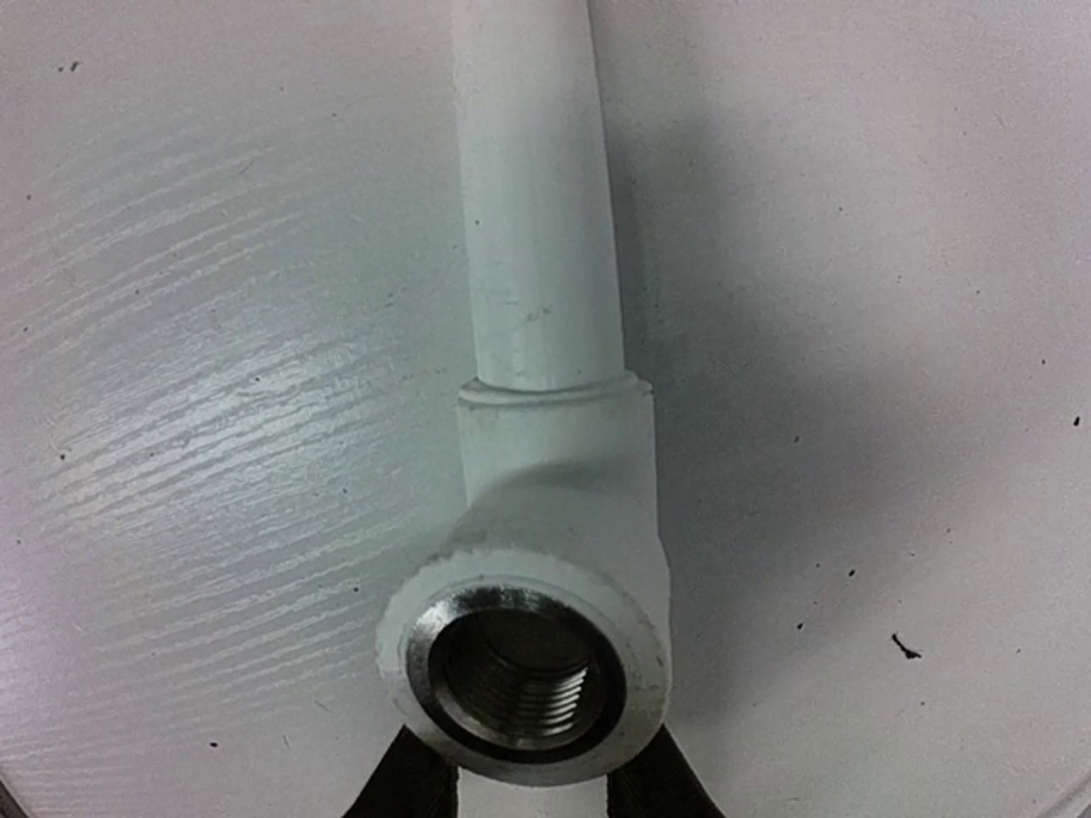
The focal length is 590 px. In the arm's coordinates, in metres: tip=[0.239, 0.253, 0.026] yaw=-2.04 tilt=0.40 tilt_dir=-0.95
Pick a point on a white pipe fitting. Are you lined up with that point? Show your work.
White pipe fitting: at (524, 646)
Spot straight below the gripper: (546, 703)
Error right in the image: about -0.006 m
Error up in the image: about 0.019 m
Image right, in the arm's axes = (cos(yaw), sin(yaw)) = (cos(-2.04), sin(-2.04)) = (-0.452, -0.892)
Image up, in the arm's axes = (-sin(yaw), cos(yaw)) = (0.892, -0.452)
Move = error right * image right + error up * image up = -0.006 * (-0.452, -0.892) + 0.019 * (0.892, -0.452) = (0.020, -0.003) m
Target = tip + move = (0.239, 0.253) + (0.020, -0.003) = (0.259, 0.250) m
Length of the move = sqrt(0.020^2 + (-0.003)^2) = 0.02022 m
Lined up (within 0.02 m)? 0.02022 >= 0.02, so no
